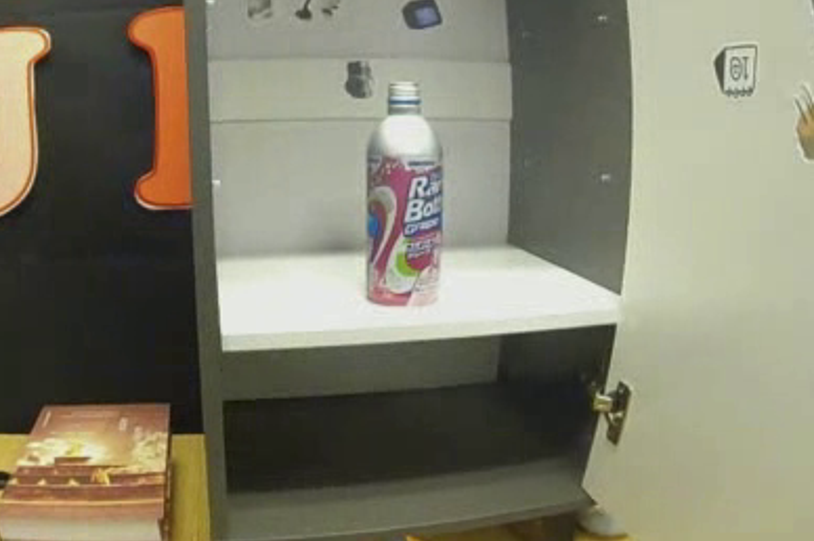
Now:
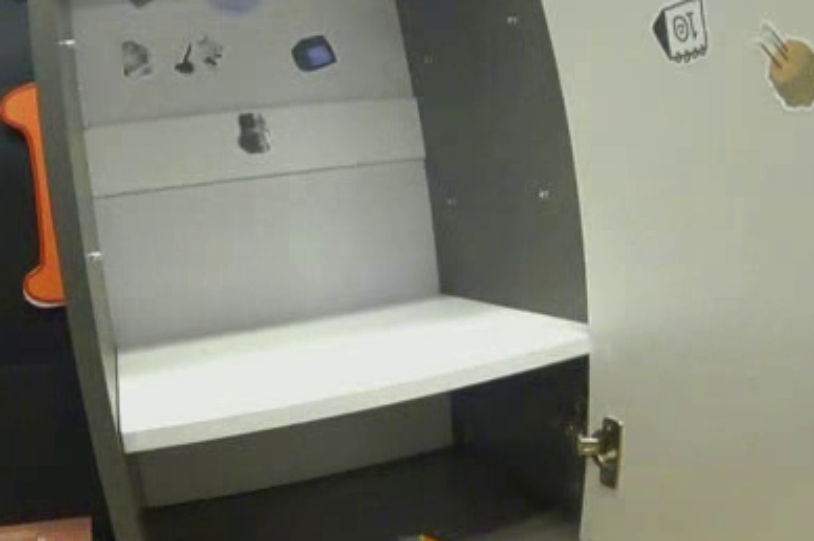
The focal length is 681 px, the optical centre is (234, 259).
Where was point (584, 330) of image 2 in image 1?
[616, 301]
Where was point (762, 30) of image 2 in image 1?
[800, 88]
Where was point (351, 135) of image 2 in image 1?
[448, 91]
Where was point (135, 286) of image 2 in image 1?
[239, 202]
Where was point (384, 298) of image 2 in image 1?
[458, 241]
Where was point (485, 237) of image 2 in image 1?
[552, 201]
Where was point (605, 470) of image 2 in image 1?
[612, 427]
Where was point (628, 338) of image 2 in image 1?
[649, 319]
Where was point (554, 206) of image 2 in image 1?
[612, 190]
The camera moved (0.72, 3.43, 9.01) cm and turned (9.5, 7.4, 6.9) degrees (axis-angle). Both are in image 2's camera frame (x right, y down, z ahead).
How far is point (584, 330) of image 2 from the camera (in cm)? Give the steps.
Same point in image 1: (616, 301)
Lens distortion: too large to triangulate
Depth ≈ 46.2 cm
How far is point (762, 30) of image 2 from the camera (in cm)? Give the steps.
Same point in image 1: (800, 88)
Lens distortion: too large to triangulate
Depth ≈ 25.2 cm
